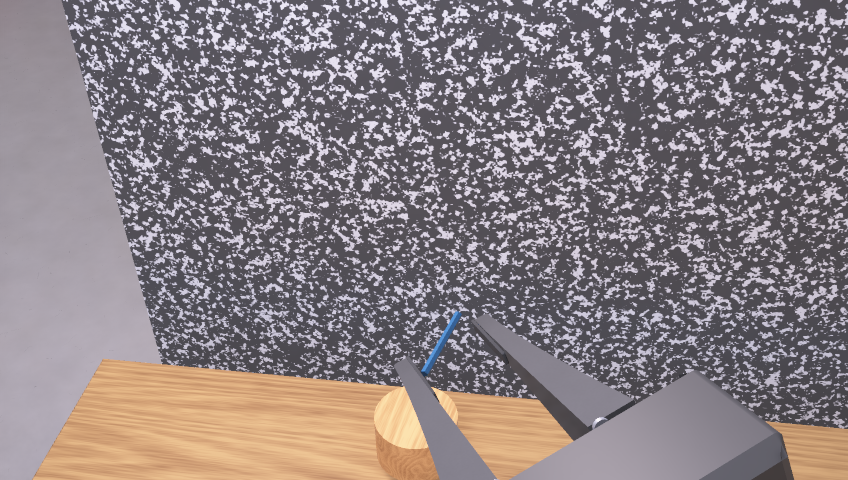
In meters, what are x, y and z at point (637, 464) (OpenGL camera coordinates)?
(0.054, -0.057, -0.231)

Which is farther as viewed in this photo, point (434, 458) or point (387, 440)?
point (387, 440)

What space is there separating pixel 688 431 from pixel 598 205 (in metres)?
0.440

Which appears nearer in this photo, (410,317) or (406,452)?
(406,452)

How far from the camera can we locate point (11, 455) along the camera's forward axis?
1.406 meters

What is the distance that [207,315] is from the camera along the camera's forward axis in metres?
0.793

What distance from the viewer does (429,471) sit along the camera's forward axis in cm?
59.8

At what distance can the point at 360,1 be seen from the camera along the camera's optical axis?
594 mm

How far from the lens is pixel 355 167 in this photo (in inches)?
26.58

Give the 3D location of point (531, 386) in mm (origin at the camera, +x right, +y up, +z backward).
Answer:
(36, -49, -308)

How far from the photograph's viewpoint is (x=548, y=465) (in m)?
0.243

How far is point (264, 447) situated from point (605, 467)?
1.419ft

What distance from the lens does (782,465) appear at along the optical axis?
0.221 meters

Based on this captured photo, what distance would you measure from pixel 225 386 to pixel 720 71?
0.409 metres

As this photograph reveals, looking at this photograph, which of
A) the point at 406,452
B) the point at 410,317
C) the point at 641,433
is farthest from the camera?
the point at 410,317

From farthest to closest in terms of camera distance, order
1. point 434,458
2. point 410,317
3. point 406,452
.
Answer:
point 410,317
point 406,452
point 434,458

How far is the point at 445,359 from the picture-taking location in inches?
30.85

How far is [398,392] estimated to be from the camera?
620mm

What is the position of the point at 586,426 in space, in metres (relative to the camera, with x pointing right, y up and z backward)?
(0.046, -0.053, -0.262)

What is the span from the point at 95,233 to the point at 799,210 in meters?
1.521

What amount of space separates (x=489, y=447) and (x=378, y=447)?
77mm

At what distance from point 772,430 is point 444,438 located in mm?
101
